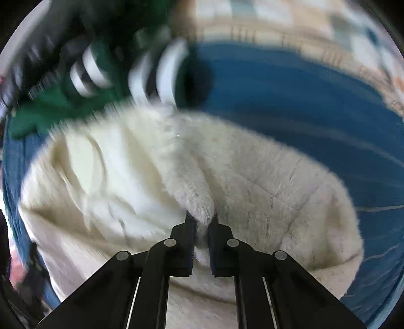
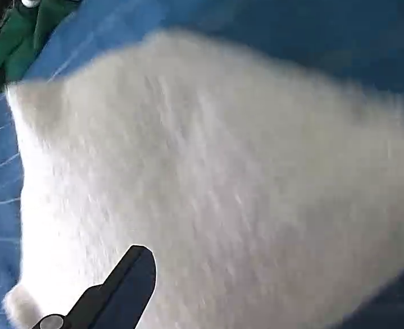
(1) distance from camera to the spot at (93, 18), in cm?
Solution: 38.1 centimeters
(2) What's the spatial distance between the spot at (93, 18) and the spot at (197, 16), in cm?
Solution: 17.1 centimeters
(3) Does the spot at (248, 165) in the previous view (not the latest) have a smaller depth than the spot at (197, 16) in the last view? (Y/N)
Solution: Y
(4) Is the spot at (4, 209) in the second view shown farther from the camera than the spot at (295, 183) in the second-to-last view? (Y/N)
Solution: Y
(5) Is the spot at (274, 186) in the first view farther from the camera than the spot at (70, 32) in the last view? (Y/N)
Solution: N
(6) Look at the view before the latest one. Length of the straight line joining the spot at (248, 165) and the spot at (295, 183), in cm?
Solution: 3.9 centimeters
